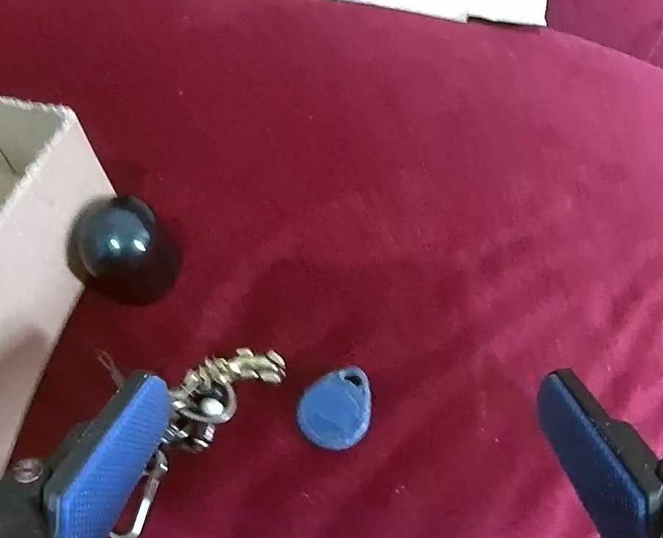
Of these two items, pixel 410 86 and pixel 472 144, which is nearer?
pixel 472 144

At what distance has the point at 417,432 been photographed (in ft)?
0.537

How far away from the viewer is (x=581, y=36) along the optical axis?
298 millimetres

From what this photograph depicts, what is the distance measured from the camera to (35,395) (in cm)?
16.4

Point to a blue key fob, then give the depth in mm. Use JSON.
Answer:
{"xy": [335, 410], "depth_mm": 164}

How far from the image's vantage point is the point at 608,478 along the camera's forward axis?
0.230 ft

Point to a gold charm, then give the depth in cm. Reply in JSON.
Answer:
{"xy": [218, 388], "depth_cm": 16.7}

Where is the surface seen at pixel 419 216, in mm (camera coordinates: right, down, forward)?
(41, -24, 207)

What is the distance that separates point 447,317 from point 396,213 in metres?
0.055

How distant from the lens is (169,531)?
0.473 feet

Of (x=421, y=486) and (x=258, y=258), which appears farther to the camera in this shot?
(x=258, y=258)

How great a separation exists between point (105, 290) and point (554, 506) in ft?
0.698

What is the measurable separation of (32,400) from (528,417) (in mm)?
213

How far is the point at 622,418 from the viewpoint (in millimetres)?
161

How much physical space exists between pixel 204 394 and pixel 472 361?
0.107 metres

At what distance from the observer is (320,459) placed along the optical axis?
0.524ft

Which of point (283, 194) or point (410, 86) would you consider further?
point (410, 86)

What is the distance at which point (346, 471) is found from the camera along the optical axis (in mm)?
158

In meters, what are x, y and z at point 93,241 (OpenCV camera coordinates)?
(-0.093, -0.010, 0.159)

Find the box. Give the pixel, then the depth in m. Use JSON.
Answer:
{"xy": [20, 278], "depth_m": 0.141}
